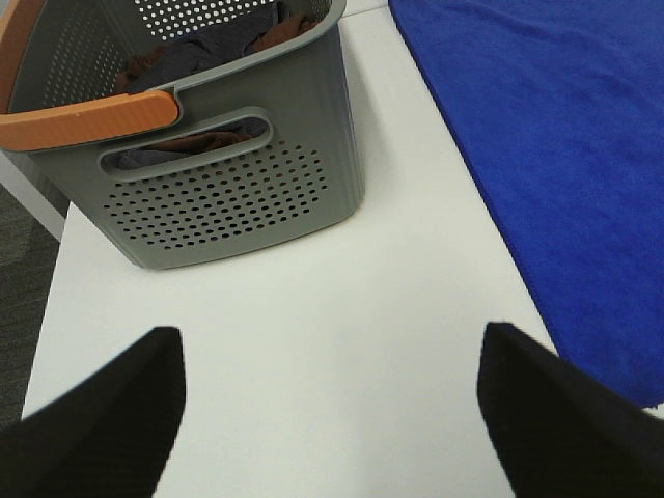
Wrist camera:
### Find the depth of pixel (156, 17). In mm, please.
About 636 millimetres.

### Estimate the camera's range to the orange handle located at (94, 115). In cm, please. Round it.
About 31 centimetres.

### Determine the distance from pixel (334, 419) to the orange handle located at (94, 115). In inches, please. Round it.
About 10 inches.

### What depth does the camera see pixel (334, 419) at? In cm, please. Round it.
About 36 centimetres.

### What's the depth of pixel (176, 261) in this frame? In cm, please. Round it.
About 46 centimetres.

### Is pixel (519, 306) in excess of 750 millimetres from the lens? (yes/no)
No.

